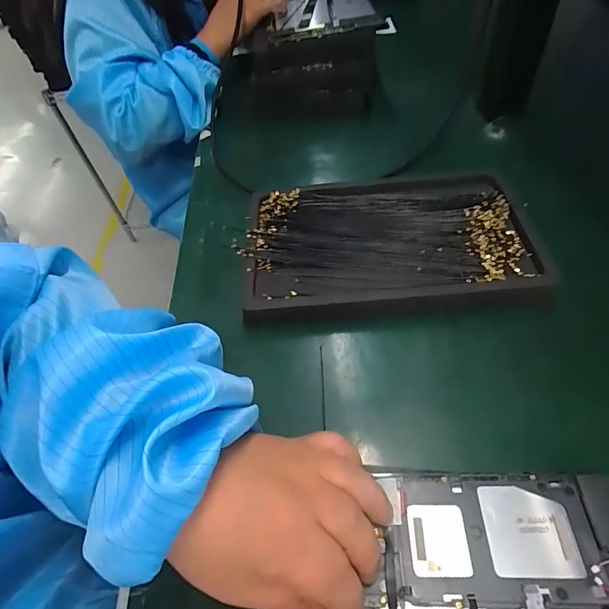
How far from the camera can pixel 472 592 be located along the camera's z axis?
194 millimetres

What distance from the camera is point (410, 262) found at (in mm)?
344

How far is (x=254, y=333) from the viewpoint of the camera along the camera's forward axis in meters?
0.334

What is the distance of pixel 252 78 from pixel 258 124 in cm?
5.6

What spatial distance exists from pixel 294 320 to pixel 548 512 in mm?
201

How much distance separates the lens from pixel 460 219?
0.361 meters

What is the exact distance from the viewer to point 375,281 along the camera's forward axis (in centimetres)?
33.6

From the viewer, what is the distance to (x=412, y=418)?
0.950 ft

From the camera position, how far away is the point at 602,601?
0.186 metres

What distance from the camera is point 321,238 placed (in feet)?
1.219

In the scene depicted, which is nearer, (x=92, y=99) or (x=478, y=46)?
(x=478, y=46)

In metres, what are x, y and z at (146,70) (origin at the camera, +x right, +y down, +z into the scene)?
(-0.216, -0.319, 0.559)

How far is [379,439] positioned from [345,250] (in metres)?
0.162

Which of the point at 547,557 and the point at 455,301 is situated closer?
the point at 547,557

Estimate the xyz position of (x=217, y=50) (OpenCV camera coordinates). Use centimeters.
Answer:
(-12.2, -35.7, 57.5)

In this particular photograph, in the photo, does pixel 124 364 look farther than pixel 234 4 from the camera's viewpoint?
No

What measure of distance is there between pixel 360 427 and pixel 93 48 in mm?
590

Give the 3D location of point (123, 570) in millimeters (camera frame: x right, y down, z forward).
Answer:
(-72, 106, 163)

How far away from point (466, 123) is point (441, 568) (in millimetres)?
456

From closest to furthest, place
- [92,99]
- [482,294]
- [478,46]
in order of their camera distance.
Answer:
[482,294] → [478,46] → [92,99]

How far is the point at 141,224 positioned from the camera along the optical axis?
1.532 m

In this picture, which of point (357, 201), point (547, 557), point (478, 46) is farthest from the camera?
point (478, 46)

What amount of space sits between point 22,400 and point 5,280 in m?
0.064
